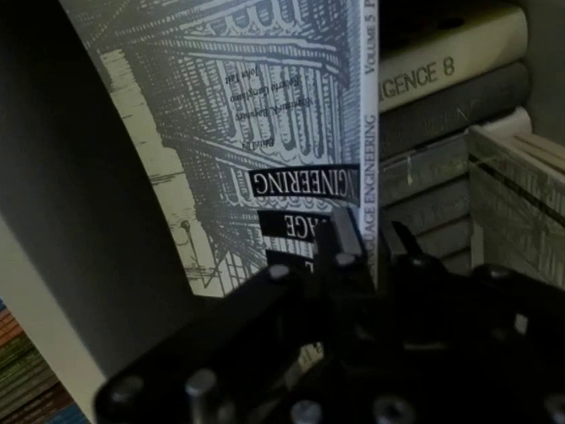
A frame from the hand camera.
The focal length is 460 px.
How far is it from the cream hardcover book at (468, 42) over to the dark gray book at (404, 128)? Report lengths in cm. ~8.0 centimeters
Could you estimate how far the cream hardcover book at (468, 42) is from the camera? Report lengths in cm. ~35.1 centimeters
